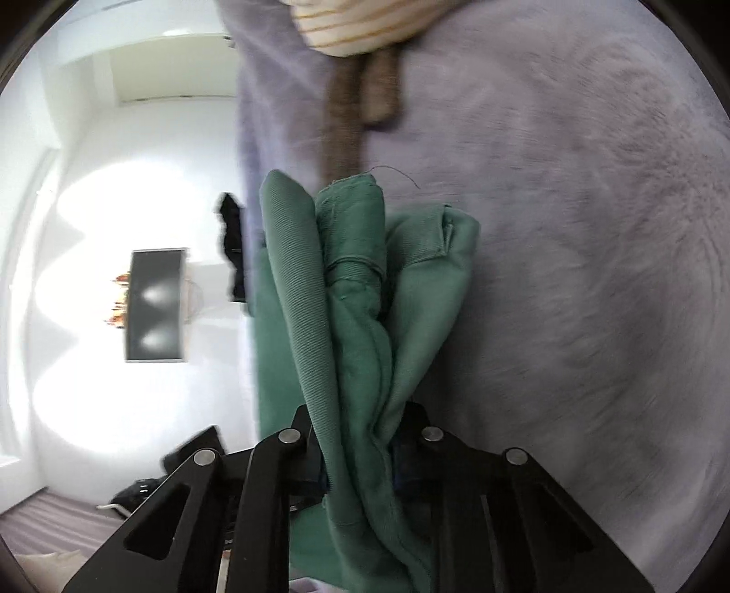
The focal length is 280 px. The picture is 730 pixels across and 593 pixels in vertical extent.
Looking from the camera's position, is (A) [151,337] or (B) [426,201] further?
(A) [151,337]

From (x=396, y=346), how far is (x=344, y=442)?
3.3cm

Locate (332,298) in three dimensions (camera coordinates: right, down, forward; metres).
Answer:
(-0.008, -0.004, 0.083)

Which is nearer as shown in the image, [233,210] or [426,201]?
[426,201]

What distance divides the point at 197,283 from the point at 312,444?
187.4 cm

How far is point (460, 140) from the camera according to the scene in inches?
4.33

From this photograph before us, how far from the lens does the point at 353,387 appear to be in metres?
0.077

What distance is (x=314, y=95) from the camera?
0.623 ft

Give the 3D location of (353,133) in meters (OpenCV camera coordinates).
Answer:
(-0.005, -0.129, 0.176)

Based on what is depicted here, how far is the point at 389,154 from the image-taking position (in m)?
0.157

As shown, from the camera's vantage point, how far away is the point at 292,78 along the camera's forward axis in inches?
7.80

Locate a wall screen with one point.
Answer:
(155, 305)

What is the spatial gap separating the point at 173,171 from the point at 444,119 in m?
2.332

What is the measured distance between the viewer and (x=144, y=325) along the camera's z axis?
1.372 meters

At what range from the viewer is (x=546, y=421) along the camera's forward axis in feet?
0.261

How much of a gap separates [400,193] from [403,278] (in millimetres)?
80

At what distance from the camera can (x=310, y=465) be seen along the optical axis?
71mm

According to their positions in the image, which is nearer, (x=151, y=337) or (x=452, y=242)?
(x=452, y=242)

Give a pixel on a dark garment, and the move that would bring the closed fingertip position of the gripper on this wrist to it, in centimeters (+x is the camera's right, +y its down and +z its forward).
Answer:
(232,247), offset (-29.1, -18.3, 45.9)

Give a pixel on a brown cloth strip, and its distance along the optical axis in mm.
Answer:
[360,104], 168 mm
